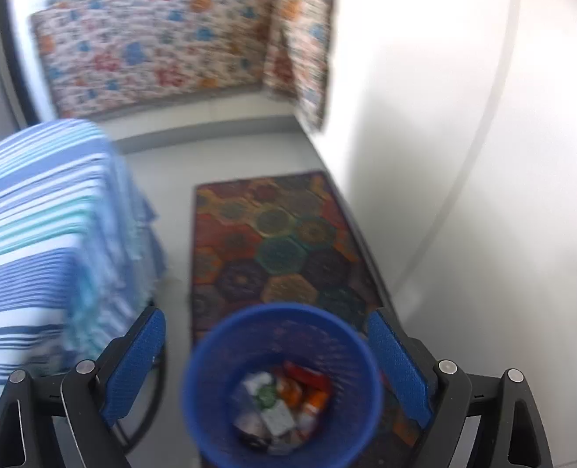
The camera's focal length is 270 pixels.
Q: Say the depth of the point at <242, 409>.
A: Estimated at 425 millimeters.
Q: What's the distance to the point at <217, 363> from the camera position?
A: 376 millimeters or so.
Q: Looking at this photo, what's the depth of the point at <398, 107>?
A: Roughly 420 millimeters.
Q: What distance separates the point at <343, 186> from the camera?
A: The camera is 740 millimeters from the point at <343, 186>.
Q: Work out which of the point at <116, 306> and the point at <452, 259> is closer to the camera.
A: The closer one is the point at <116, 306>.
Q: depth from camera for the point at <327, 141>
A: Maybe 793 millimeters.
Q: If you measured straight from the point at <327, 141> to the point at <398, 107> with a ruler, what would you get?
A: Just about 386 millimeters.
